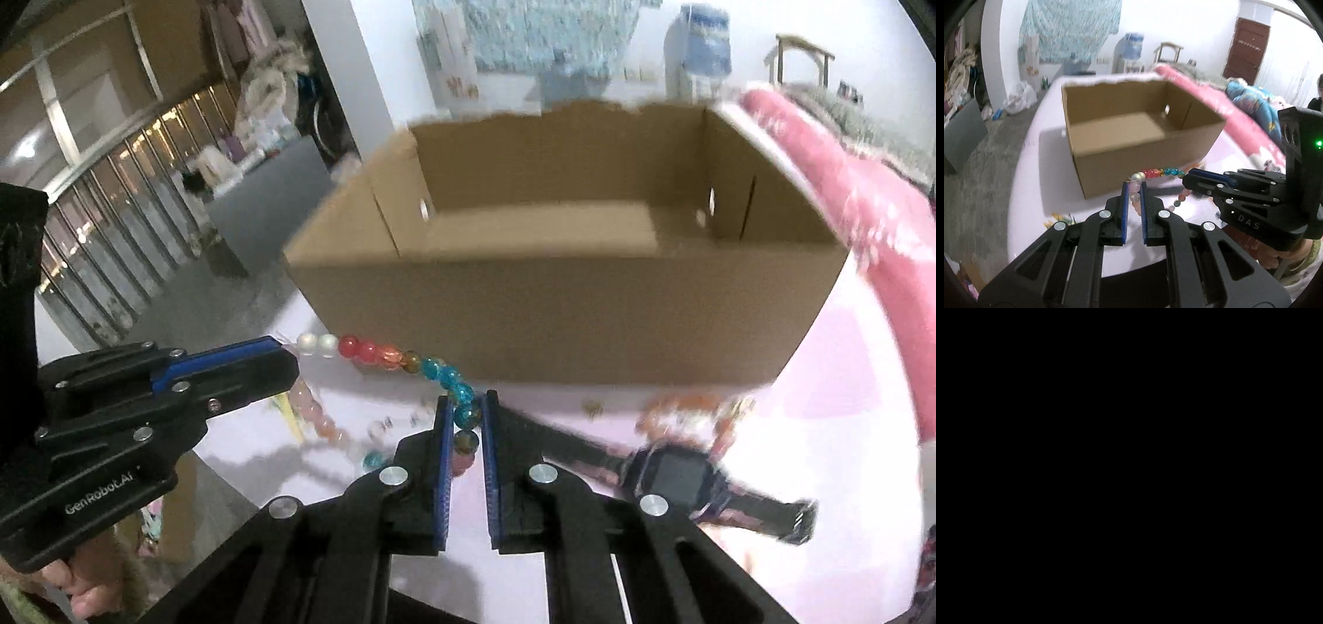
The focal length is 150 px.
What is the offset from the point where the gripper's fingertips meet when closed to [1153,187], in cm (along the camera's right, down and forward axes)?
(3.4, 3.1, 12.8)

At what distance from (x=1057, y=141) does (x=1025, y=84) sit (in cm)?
160.5

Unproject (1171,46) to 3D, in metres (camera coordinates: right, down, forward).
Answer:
(0.565, -1.629, 1.791)

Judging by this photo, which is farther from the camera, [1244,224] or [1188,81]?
[1188,81]

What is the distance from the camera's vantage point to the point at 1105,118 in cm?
38.2

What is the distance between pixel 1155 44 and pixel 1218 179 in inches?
90.29

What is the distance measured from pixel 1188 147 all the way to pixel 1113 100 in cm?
22.3

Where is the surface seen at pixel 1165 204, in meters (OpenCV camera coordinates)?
(0.054, 0.092, 0.236)

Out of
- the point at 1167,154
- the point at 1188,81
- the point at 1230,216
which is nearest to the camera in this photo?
the point at 1230,216

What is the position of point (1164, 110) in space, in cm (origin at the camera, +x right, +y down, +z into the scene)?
(9.6, -13.1, 45.1)

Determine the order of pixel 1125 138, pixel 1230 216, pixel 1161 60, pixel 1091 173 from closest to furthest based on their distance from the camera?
pixel 1230 216 → pixel 1091 173 → pixel 1125 138 → pixel 1161 60

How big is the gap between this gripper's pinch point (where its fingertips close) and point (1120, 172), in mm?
79

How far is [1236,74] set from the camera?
7.145ft

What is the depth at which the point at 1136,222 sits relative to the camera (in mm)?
207

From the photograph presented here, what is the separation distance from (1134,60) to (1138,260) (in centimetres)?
203.7

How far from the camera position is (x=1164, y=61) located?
185.6cm

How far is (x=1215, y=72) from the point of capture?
2440mm

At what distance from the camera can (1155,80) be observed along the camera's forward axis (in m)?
0.370

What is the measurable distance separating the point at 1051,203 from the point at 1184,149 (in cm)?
24.8

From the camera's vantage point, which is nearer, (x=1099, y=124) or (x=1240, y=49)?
(x=1099, y=124)

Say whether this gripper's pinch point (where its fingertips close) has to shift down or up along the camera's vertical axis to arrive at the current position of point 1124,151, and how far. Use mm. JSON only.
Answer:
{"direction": "up", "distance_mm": 34}

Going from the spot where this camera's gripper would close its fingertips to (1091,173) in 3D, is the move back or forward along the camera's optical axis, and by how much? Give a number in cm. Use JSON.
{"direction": "forward", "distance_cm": 5.0}

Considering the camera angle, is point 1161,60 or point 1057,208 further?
point 1161,60

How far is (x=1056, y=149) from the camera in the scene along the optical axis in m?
0.284

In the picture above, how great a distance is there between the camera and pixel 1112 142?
32.3cm

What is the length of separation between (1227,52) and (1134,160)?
3484 mm

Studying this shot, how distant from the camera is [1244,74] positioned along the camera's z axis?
200.8 cm
